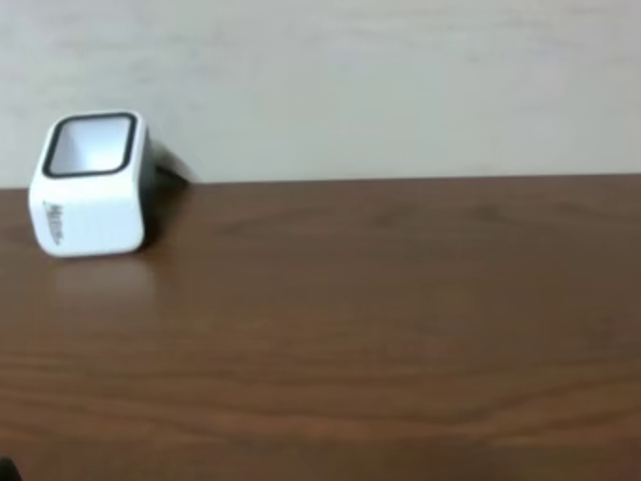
[request] Has the scanner located at <93, 183> got more than 1000mm of space between it and the camera?
[reply] no
[request] camera to the point at <495, 275> distance pls
[reply] 451mm
[request] Tell me the distance from the viewpoint to the point at <87, 352>.
[reply] 391mm
[request] checking depth order, the point at <64, 344> or the point at <395, 158> nearer the camera?
[reply] the point at <64, 344>
[request] Along the viewing direction, how far away is the point at <130, 433>?
[reply] 328mm
[request] What distance separates the point at <371, 318> from the camera?
[reply] 412mm
[request] Need depth of the point at <190, 448> from the camera.
[reply] 317mm
